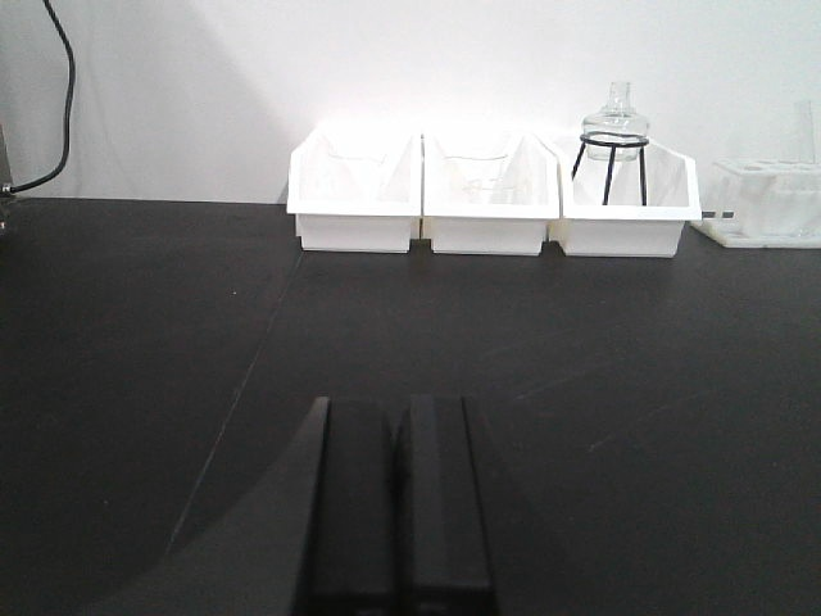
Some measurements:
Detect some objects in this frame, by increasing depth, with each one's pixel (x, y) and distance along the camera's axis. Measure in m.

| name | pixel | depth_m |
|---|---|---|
| white plastic bin | [625, 226] | 0.714 |
| clear glass flask | [617, 122] | 0.730 |
| black metal tripod stand | [604, 139] | 0.731 |
| white plastic bin | [749, 203] | 0.782 |
| white plastic bin | [352, 188] | 0.872 |
| white plastic bin | [485, 191] | 0.882 |

